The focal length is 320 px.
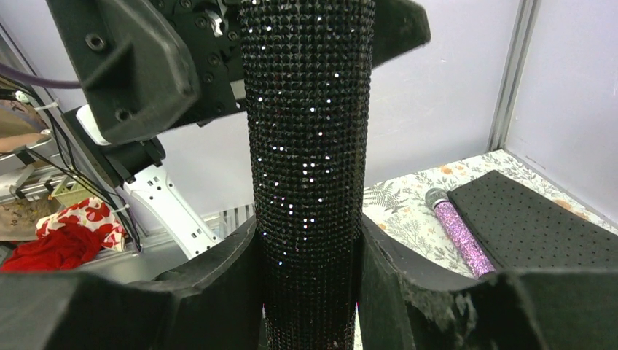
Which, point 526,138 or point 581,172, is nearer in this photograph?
point 581,172

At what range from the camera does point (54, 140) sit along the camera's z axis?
2.003 ft

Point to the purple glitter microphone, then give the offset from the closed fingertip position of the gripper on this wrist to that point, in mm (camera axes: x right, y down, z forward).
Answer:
[459,233], offset (298, 93, 483)

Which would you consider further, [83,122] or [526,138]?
[526,138]

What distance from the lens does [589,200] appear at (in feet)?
2.266

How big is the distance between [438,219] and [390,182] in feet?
0.554

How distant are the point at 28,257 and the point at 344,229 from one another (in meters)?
0.943

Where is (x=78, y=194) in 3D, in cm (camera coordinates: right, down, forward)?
(-65.1, 4.4, 86.8)

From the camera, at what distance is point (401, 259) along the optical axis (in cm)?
8.8

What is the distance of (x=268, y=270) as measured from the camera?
0.111 metres

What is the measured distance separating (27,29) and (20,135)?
0.751 metres

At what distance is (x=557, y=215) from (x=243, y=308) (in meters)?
0.770

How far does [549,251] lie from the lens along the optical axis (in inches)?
23.26

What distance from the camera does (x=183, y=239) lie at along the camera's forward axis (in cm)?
48.8

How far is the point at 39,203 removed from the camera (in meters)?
1.110

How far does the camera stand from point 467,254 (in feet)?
1.958

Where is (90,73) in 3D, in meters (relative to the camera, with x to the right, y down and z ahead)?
(-0.087, -0.041, 0.123)

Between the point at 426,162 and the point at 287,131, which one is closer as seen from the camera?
the point at 287,131
